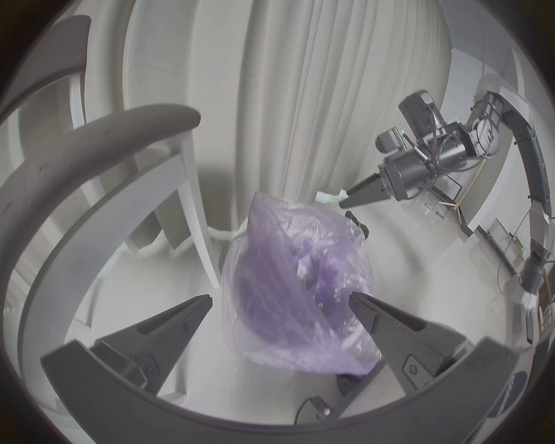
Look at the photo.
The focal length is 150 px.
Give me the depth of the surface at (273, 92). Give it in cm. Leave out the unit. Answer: 31.6
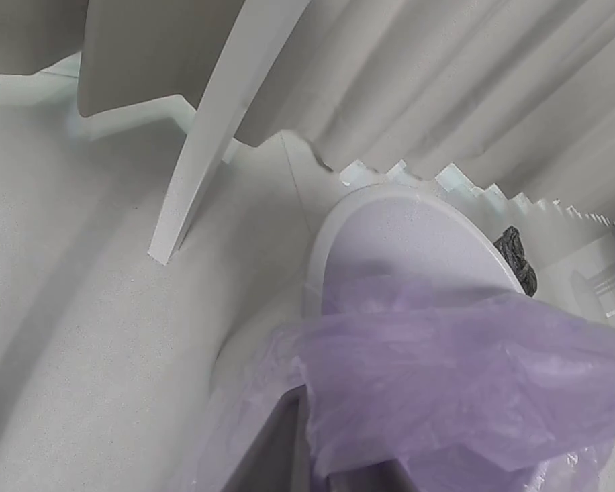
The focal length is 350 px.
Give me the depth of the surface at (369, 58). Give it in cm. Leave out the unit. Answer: 41.9
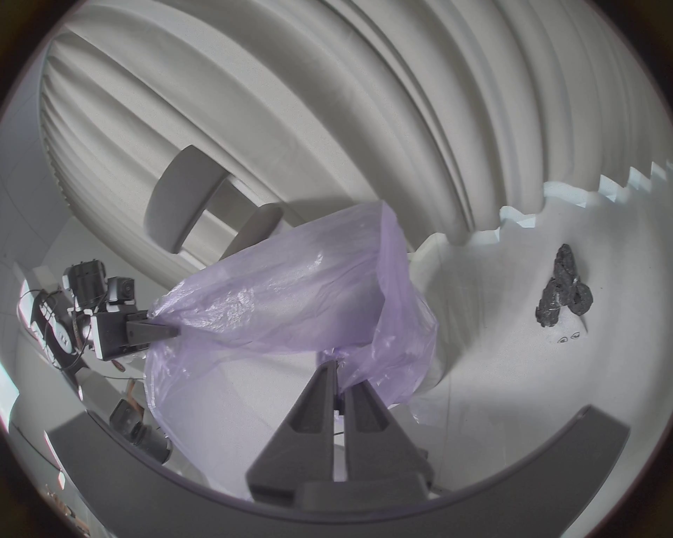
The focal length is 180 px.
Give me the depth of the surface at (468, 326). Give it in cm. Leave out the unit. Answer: 37.9
